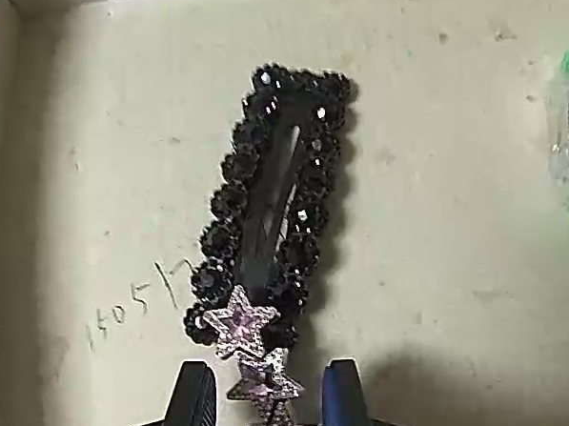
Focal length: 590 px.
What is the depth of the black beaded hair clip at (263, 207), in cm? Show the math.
True size ≈ 3.0 cm
Edge pixels: (213, 196), (326, 221)
Apparent size = √((326 - 213)² + (221 - 196)²) = 116 px
Depth = focal length × true size / apparent size = 590 × 3.0 / 116 = 15.3 cm
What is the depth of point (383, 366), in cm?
14.2
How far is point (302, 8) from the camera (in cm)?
17.7
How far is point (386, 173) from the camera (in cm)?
15.8
